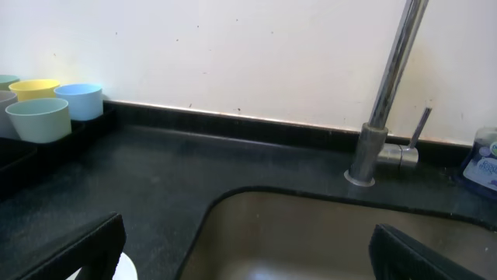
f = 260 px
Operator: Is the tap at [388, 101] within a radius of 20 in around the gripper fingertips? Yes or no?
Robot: yes
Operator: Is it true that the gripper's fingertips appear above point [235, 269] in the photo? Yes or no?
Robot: yes
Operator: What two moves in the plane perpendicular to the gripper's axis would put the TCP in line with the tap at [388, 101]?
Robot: 7.4 in to the right, 1.5 in down
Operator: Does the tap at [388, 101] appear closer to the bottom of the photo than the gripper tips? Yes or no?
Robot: no
